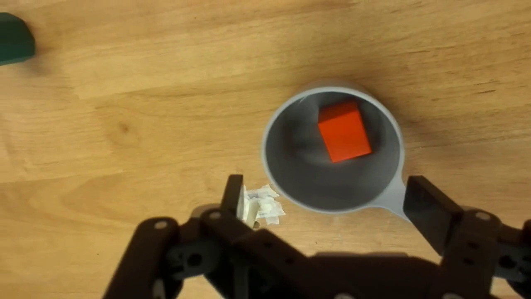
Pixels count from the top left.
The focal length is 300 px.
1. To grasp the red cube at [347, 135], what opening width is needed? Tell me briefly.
The real-world width of the red cube at [347, 135] is close to 2.8 cm.
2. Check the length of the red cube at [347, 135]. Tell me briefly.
Physically, the red cube at [347, 135] is about 4.0 cm in length.
